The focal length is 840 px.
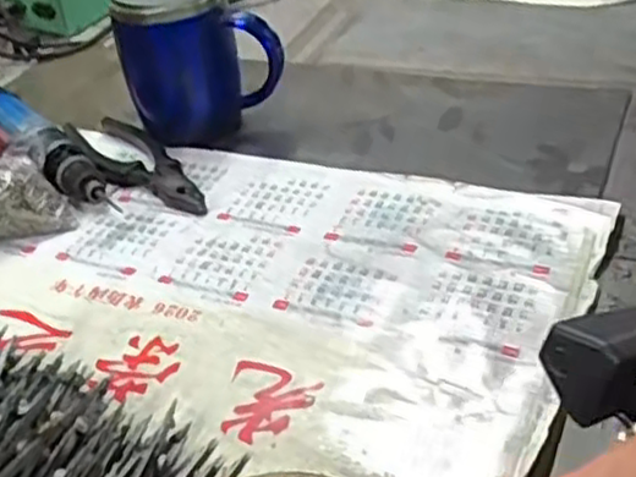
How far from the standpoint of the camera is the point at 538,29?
749 millimetres

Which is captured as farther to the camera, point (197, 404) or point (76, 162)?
point (76, 162)

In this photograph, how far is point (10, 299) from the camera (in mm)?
520

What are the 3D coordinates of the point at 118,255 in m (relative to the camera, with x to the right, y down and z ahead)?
(-0.129, 0.011, 0.545)

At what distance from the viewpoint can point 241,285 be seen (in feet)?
1.656

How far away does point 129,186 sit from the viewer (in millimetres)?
605

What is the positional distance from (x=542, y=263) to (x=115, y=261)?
265 mm

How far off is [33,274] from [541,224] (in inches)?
12.58

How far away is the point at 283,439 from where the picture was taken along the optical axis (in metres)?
0.405

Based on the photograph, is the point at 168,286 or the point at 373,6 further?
the point at 373,6

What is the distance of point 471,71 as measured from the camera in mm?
702

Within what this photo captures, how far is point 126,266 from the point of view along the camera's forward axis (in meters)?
0.534

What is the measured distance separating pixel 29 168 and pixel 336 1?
15.56 inches

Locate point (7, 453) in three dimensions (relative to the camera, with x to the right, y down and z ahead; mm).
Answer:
(-135, 93, 368)

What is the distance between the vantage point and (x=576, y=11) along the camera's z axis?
786 mm

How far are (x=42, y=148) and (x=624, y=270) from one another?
0.398 metres

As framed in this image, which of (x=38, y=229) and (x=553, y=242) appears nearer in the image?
(x=553, y=242)

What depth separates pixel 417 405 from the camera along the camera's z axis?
41.1 cm

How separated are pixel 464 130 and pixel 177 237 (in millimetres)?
224

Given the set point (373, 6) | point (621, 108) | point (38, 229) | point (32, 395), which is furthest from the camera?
point (373, 6)

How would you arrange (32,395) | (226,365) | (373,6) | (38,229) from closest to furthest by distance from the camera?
(32,395), (226,365), (38,229), (373,6)

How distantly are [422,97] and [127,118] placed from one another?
237mm

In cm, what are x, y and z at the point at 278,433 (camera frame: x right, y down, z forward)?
(-1.9, 9.5, 40.9)
